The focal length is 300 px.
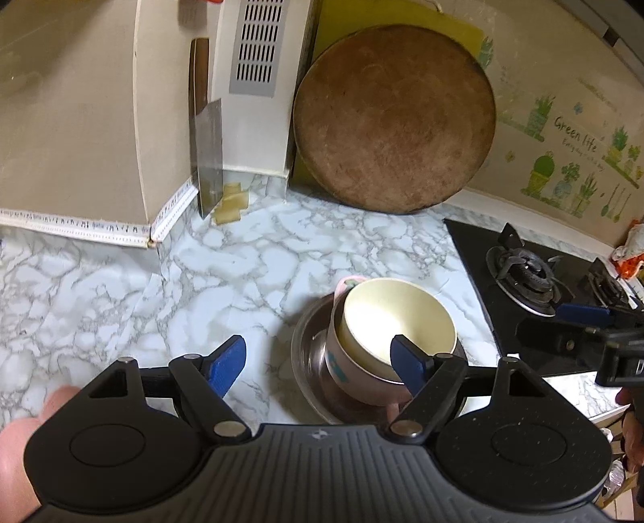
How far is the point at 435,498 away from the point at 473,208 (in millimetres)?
800

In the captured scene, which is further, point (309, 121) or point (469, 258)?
point (469, 258)

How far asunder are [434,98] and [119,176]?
1.610ft

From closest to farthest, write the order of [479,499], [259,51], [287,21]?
[479,499], [287,21], [259,51]

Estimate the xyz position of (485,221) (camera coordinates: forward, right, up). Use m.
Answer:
(0.692, 0.428, 0.124)

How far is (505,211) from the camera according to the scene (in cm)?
70.4

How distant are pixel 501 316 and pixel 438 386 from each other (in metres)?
0.435

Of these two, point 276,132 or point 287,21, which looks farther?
point 276,132

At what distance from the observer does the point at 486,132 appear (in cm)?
46.5

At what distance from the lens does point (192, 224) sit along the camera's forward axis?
466 mm

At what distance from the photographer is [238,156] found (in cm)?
51.9

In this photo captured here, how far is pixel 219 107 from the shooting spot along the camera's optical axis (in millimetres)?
431

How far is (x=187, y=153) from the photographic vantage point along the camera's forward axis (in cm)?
40.8

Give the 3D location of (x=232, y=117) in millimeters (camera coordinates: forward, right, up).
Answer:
(468, -152, 267)

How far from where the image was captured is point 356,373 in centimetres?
24.4

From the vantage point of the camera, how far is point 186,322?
333 mm

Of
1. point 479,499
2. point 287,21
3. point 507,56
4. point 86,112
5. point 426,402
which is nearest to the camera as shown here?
point 479,499

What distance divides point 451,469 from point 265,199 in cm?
56.3

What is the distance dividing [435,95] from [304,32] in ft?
0.793

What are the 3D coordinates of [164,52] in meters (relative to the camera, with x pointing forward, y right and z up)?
(0.247, -0.179, 0.251)

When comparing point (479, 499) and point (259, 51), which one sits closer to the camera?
point (479, 499)

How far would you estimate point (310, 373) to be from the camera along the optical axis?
28.4 cm

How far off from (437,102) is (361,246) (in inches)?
11.41
